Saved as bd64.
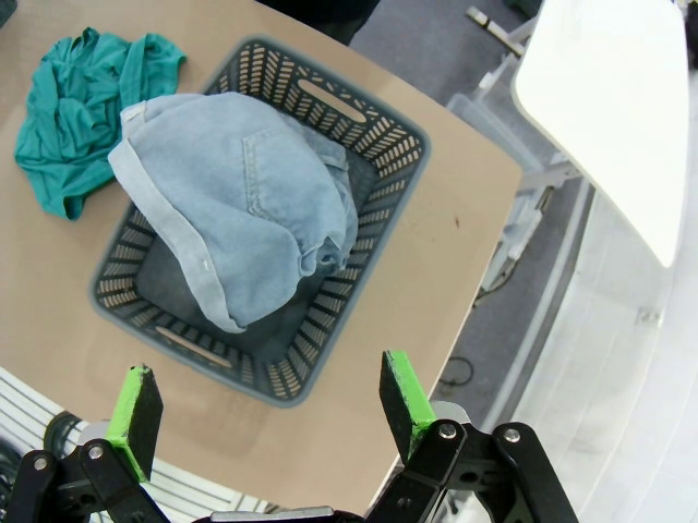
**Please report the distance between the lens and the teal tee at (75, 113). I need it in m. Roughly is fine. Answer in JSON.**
{"estimate_m": 0.34}

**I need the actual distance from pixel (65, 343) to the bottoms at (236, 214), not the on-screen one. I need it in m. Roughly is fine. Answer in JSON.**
{"estimate_m": 0.30}

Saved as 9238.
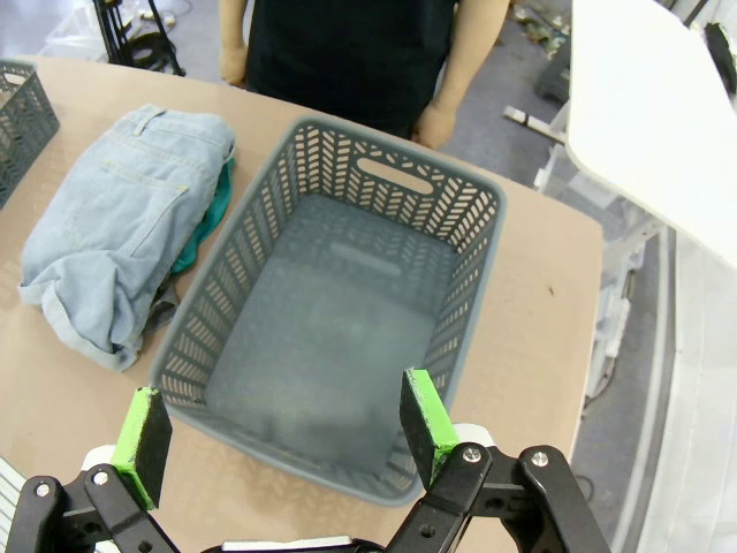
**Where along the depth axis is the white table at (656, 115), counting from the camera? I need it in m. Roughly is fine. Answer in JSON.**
{"estimate_m": 0.69}

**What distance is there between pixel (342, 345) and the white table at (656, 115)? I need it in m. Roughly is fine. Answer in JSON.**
{"estimate_m": 0.81}

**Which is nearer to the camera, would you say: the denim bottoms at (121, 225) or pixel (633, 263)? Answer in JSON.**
{"estimate": "denim bottoms at (121, 225)"}

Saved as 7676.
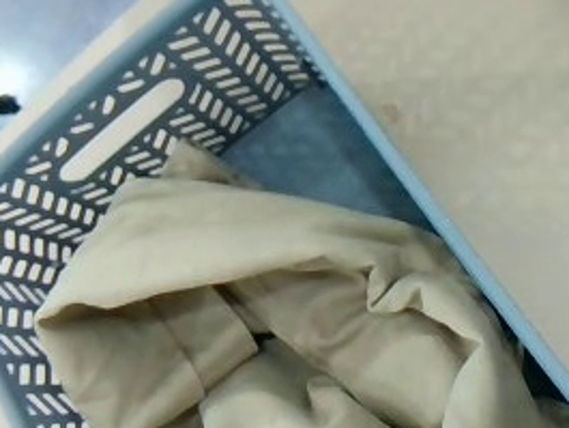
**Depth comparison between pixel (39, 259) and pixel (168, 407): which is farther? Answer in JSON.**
{"estimate": "pixel (39, 259)"}

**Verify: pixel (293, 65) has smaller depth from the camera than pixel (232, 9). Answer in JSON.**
{"estimate": false}

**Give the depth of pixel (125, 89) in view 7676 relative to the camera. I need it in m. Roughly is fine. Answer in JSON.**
{"estimate_m": 0.38}

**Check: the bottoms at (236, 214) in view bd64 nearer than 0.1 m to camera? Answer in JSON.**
{"estimate": false}

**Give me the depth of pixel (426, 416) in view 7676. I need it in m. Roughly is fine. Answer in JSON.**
{"estimate_m": 0.35}

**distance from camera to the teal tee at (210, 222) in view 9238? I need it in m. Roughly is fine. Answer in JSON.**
{"estimate_m": 0.46}

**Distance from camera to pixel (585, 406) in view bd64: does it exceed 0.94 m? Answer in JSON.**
{"estimate": true}

